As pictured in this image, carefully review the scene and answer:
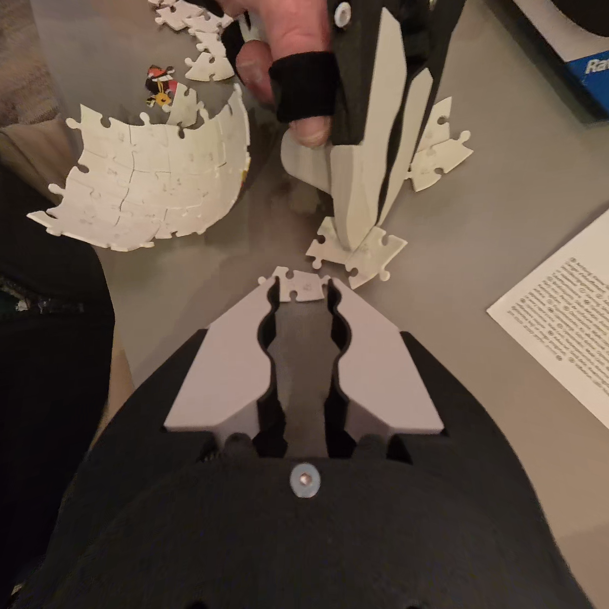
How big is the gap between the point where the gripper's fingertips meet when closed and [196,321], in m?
0.083

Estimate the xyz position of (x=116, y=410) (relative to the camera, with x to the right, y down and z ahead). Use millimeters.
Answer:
(-149, 84, 202)

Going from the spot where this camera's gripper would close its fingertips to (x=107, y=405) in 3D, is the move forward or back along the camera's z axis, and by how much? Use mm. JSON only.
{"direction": "forward", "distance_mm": 50}

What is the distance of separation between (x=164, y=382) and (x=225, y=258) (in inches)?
4.73

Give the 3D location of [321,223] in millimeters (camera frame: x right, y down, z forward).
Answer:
(11, -54, 172)

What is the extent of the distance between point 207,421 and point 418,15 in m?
0.170

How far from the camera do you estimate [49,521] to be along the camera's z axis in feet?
0.609

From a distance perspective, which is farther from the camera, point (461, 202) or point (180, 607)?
point (461, 202)

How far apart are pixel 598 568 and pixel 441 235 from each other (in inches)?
7.22

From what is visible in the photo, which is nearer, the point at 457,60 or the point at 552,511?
the point at 552,511

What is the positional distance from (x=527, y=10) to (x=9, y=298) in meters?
0.355

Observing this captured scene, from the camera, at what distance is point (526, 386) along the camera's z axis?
0.140 meters

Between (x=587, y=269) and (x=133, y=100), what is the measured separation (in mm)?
342

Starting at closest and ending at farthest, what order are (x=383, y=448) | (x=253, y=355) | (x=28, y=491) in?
(x=383, y=448)
(x=253, y=355)
(x=28, y=491)

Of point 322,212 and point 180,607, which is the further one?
point 322,212

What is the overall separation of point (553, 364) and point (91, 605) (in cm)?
19.6

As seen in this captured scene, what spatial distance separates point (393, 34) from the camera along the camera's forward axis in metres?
0.096

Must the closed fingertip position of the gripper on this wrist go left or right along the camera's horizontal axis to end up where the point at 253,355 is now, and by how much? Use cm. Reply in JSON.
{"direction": "left", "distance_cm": 1.7}

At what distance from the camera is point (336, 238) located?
0.156 meters

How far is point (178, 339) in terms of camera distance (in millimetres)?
176

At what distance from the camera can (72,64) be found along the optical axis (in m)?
0.228

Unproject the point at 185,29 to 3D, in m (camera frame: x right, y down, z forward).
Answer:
(-0.101, -0.232, 0.216)

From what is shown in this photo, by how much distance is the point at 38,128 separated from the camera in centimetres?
26.6

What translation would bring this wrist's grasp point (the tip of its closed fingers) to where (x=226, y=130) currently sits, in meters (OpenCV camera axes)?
(-0.050, -0.095, 0.009)

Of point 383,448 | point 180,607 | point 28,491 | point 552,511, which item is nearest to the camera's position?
point 180,607

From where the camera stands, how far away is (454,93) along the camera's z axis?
171 millimetres

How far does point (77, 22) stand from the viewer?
0.773 feet
